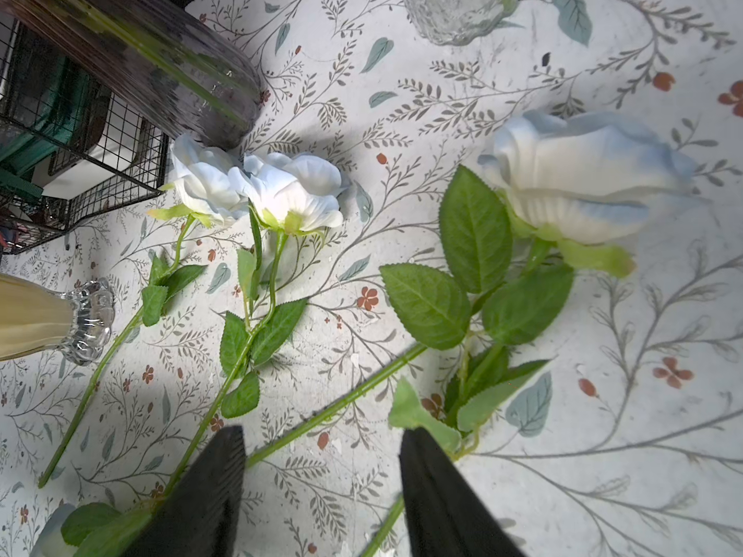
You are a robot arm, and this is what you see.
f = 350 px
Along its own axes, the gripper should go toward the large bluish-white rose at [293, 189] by 2.3 centimeters to the left and 1.5 centimeters up.
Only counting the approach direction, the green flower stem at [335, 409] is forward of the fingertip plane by 10.1 centimeters.
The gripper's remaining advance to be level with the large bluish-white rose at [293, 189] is 15.9 centimeters.
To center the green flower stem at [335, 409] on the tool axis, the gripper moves 0.5 centimeters to the right and 10.8 centimeters down.
